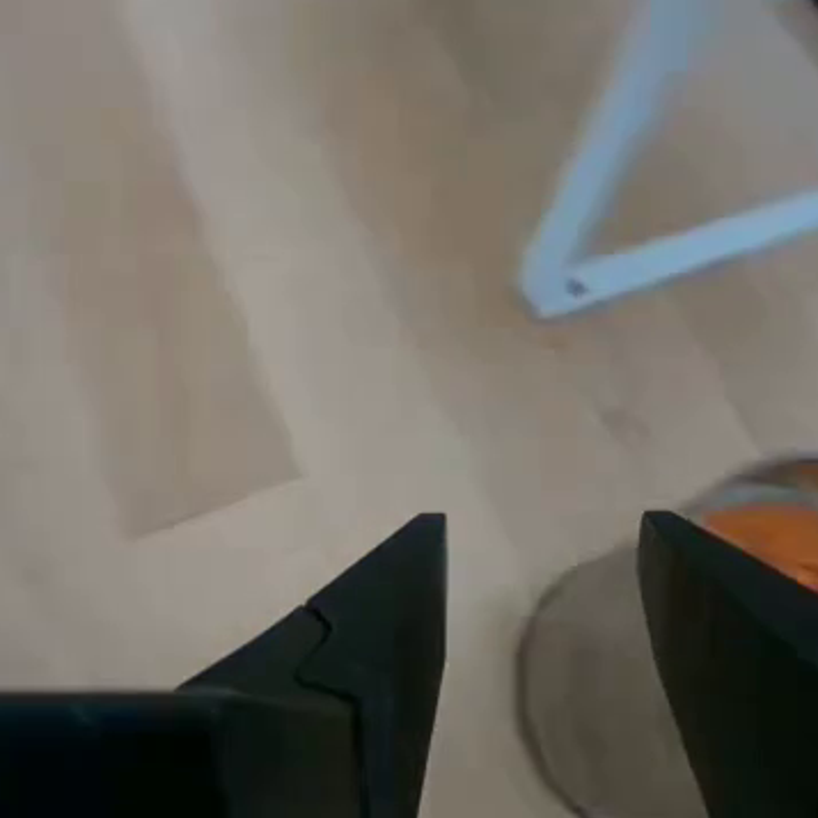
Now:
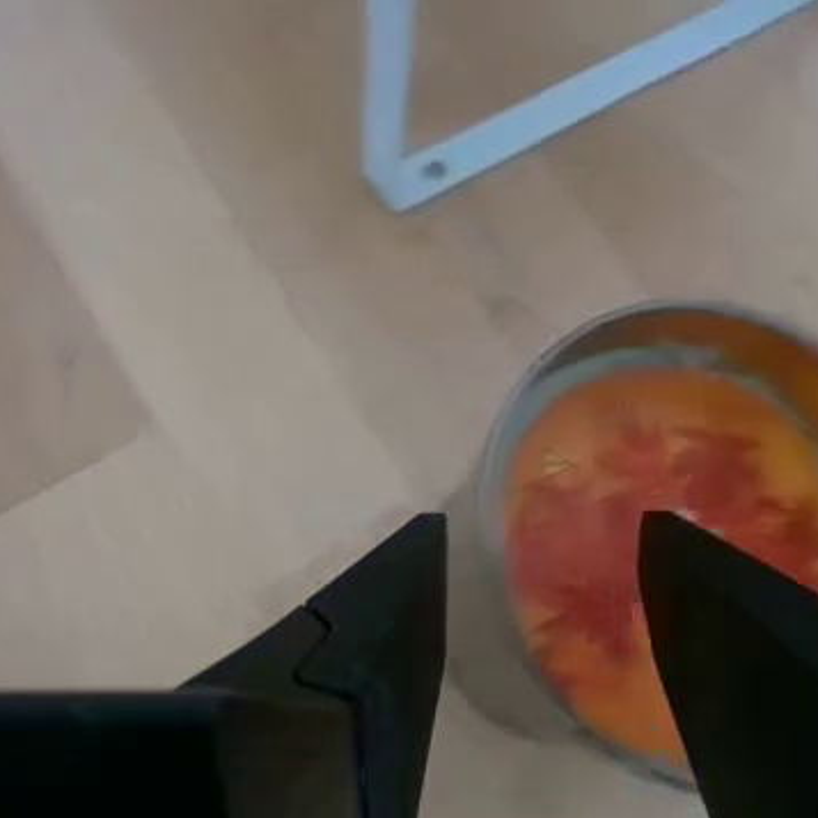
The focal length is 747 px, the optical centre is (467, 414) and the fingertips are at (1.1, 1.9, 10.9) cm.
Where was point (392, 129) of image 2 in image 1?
[568, 239]
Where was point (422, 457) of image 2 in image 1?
[535, 545]
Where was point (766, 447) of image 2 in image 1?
out of view
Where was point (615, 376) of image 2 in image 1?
[754, 509]
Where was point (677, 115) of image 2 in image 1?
[789, 273]
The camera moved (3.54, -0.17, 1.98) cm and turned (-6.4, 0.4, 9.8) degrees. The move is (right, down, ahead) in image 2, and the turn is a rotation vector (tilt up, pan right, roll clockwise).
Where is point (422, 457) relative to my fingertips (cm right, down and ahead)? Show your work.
Same point in image 1: (535, 545)
Lens distortion: small
Without the rotation = (535, 545) rotated by (6.4, -0.4, -9.8) degrees = (543, 448)
Shift in x = 543 − 422 = 121 px
Pixels from centre = 543 − 467 = 76 px
Depth = (focal length × move right − pixels from centre × move ahead) / shift = (747 × 3.54 − 76 × 1.98) / 121 = (2644.38 − 150.48) / 121 = 2493.9 / 121 = 20.6 cm
Right of the camera = (x − centre x) × depth / focal length = (422 − 467) × 20.6 / 747 = -1.2 cm
Down from the camera = (y − centre y) × depth / focal length = (457 − 414) × 20.6 / 747 = 1.2 cm
From the fingertips = (right, down, depth) − fingertips = (-1.2, 1.2, 20.6) − (1.1, 1.9, 10.9) = (-2.3, -0.7, 9.7) cm
Would closing now pinch that exact spot? no
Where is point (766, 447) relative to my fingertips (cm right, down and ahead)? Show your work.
Same point in image 1: out of view, so can't triangulate
Depth by eye ≈ 16.3 cm
Right of the camera = (x − centre x) × depth / focal length = (766 − 467) × 16.3 / 747 = 6.5 cm
Down from the camera = (y − centre y) × depth / focal length = (447 − 414) × 16.3 / 747 = 0.7 cm
From the fingertips = (right, down, depth) − fingertips = (6.5, 0.7, 16.3) − (1.1, 1.9, 10.9) = (5.4, -1.2, 5.4) cm
Would closing now pinch that exact spot? no
